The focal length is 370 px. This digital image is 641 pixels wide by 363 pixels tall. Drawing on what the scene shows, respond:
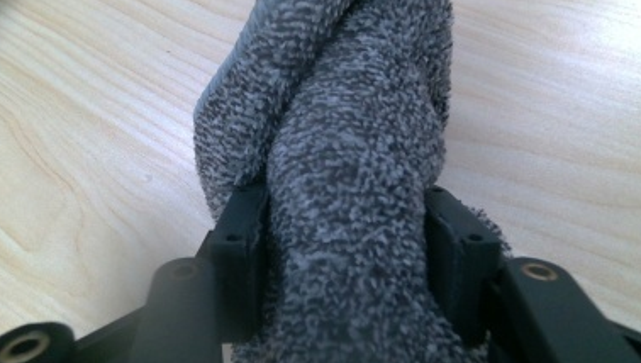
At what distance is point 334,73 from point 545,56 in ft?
0.371

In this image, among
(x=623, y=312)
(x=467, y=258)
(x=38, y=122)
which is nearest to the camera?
(x=467, y=258)

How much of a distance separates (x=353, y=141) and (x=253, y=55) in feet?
0.106

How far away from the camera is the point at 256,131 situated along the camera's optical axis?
90 millimetres

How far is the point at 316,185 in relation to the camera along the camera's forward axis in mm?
76

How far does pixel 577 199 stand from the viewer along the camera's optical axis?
12.8 cm

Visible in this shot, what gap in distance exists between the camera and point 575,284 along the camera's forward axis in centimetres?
6.6

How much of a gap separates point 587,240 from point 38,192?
8.19 inches

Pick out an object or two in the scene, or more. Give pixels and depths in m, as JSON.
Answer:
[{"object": "bunched grey towel", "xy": [353, 194], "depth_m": 0.074}]

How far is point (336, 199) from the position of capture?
7.3 cm

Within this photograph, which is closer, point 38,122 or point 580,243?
point 580,243

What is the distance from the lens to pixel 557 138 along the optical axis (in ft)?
0.453

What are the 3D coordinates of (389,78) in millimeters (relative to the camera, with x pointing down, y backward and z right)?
(-24, -86, 16)

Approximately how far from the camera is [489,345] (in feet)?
0.245

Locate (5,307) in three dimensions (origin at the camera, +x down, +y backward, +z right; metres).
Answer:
(0.047, -0.130, -0.117)

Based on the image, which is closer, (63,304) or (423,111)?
(423,111)

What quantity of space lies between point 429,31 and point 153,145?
0.385ft

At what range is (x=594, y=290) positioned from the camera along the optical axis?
116 mm
